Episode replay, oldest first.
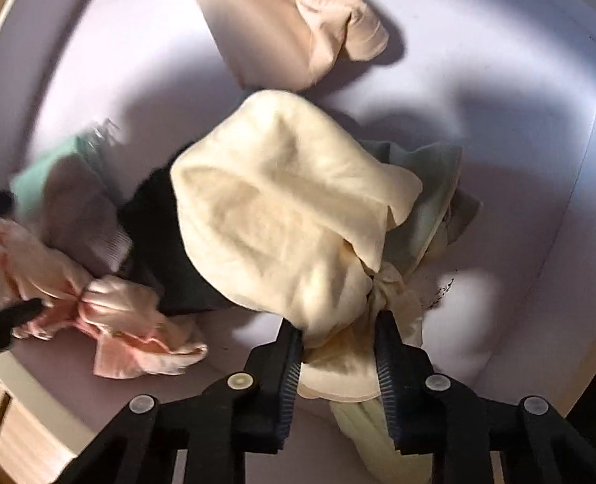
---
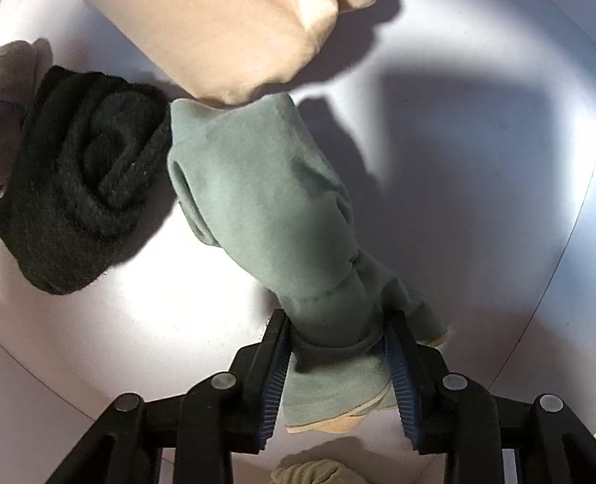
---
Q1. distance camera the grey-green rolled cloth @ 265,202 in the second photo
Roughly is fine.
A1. 88mm.

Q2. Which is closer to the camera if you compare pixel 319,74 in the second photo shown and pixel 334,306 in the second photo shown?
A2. Pixel 334,306 in the second photo shown.

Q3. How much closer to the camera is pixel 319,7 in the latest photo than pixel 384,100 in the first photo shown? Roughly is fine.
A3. 56mm.

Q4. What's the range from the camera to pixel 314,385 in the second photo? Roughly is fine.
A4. 107mm.

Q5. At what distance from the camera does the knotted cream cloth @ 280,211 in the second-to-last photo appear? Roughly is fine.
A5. 96mm.

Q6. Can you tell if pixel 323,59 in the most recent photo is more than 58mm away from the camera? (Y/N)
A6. Y.

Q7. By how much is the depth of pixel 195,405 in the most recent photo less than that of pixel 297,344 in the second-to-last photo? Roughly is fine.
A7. 29mm.

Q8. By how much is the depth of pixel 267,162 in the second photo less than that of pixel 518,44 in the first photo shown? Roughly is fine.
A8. 41mm.

